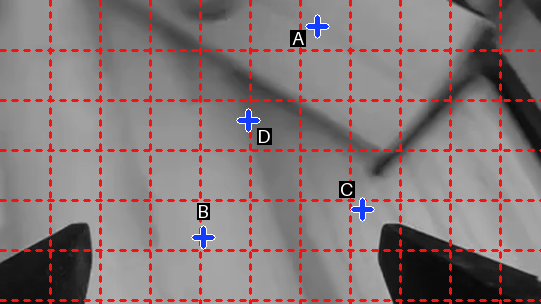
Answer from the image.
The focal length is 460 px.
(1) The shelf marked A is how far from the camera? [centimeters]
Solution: 48.9
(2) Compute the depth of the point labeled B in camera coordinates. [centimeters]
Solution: 42.8
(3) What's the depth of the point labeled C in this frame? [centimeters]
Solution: 46.1
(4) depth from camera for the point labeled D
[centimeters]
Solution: 48.4
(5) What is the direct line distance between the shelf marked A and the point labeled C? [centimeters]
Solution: 19.2
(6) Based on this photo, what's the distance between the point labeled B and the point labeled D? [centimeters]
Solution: 13.3
